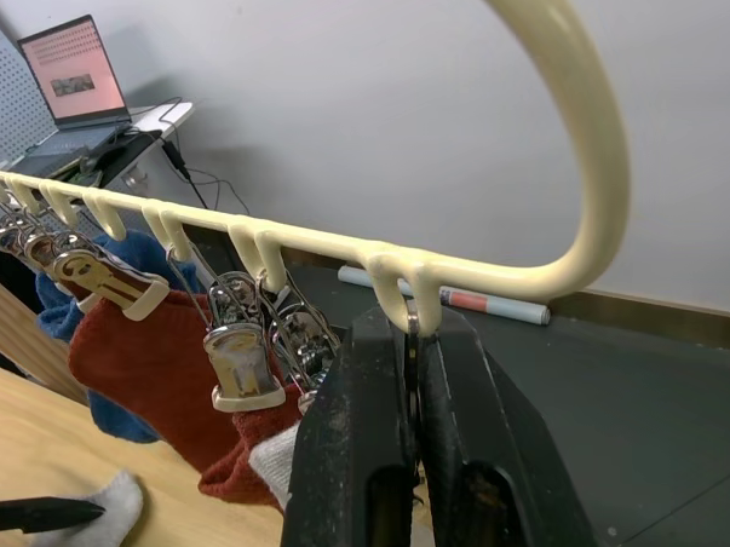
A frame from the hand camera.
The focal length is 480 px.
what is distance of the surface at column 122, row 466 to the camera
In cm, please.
Its depth is about 39.4 cm.
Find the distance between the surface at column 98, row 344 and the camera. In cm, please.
The surface at column 98, row 344 sits about 20.2 cm away.
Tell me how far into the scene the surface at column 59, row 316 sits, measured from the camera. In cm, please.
Roughly 22.6 cm.
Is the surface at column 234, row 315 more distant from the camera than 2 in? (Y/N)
Y
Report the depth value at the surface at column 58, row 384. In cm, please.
Looks like 51.2 cm.
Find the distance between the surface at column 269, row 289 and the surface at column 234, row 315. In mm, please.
Approximately 21 mm.
